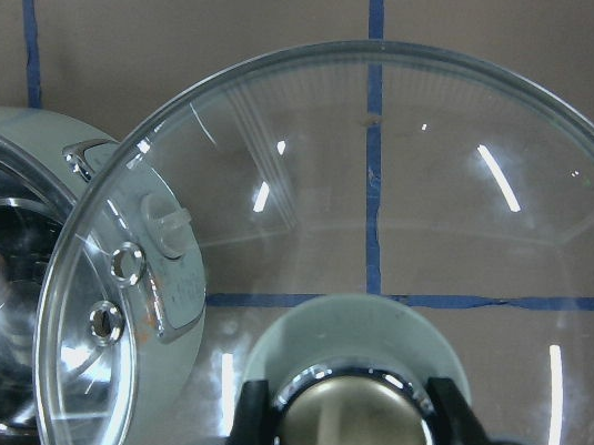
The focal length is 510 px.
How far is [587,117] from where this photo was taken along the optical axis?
0.34 metres

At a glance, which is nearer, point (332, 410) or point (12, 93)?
point (332, 410)

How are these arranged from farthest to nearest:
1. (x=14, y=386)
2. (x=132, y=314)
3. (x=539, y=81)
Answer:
(x=14, y=386) > (x=539, y=81) > (x=132, y=314)

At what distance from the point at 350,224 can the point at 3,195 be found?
0.754ft

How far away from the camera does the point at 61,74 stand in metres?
0.37

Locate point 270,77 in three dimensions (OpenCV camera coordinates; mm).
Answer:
(-11, -58, 205)

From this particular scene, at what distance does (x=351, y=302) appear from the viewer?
0.539 ft

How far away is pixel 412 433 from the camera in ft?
0.42

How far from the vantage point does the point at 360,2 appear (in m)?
0.34

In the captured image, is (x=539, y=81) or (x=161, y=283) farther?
(x=539, y=81)

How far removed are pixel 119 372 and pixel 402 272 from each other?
0.20 meters

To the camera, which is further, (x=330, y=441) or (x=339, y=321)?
(x=339, y=321)

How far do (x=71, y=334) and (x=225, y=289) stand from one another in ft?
0.53

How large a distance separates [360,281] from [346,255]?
0.02 m

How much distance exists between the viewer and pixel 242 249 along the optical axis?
371mm

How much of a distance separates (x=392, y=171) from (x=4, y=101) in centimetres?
28.4

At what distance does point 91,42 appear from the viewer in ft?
1.20

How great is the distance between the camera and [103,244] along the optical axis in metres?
0.23

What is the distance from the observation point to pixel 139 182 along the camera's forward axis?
22.5cm

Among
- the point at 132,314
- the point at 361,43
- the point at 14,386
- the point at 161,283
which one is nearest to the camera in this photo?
the point at 361,43

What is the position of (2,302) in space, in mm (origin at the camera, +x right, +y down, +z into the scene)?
(-200, 55, 356)

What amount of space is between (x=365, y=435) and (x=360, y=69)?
5.25 inches

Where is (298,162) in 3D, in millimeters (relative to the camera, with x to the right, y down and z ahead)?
(1, -40, 345)
